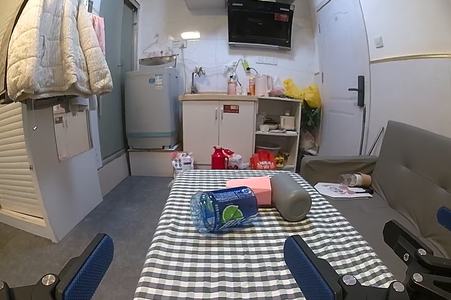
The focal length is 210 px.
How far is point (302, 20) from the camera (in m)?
1.764
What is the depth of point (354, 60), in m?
1.166
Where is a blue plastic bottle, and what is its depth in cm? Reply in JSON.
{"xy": [217, 210], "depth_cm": 33.7}
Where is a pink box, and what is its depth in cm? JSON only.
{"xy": [260, 185], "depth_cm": 42.4}
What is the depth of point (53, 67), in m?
0.704
